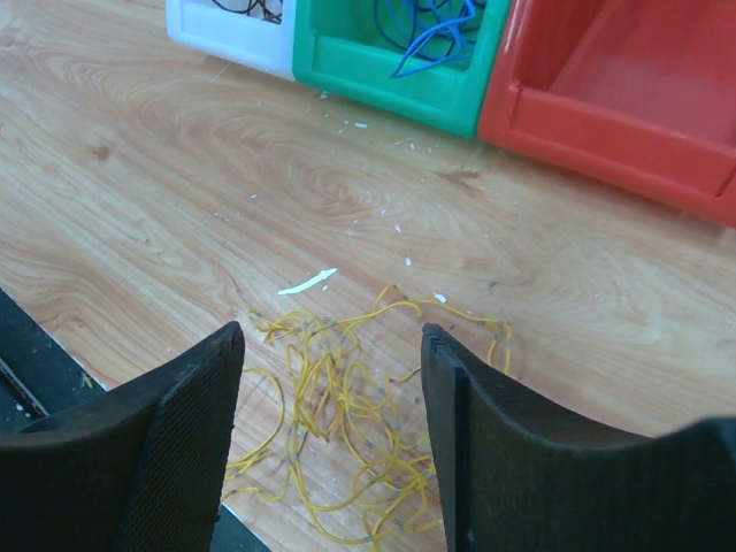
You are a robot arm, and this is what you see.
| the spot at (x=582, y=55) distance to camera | 11.0 inches. |
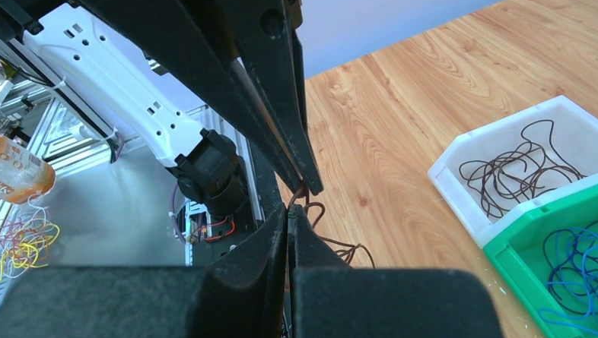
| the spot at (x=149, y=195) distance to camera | 24.2 inches. |
